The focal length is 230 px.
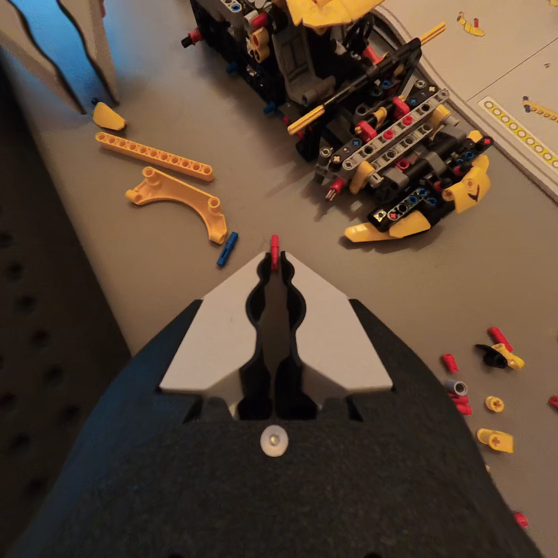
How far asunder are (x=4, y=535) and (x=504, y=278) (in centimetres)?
29.5

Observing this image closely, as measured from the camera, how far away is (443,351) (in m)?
0.142

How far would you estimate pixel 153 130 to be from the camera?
17.5cm

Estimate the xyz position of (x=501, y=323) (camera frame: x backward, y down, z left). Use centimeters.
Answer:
(-14.6, 2.8, -13.8)

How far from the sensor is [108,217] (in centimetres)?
16.0

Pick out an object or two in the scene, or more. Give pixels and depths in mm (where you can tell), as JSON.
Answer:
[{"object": "half-built lego car", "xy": [377, 121], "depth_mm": 148}, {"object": "grey table", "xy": [302, 211], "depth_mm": 162}, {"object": "red pin", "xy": [274, 249]}]

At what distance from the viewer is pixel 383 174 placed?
140 mm

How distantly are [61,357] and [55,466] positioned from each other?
0.049 meters

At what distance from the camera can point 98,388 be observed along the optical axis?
0.395 feet

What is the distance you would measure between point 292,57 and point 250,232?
0.384 ft

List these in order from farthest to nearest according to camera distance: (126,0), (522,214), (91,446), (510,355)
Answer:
1. (126,0)
2. (522,214)
3. (510,355)
4. (91,446)

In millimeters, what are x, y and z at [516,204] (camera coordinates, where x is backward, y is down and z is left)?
(-163, -52, -166)

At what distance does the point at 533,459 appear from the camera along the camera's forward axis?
0.130 metres

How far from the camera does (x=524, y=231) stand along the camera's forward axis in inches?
6.25

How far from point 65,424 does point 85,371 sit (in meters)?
0.025

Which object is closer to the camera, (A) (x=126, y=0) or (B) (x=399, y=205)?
(B) (x=399, y=205)

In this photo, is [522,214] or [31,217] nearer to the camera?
[31,217]

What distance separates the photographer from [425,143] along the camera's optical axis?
0.160 m
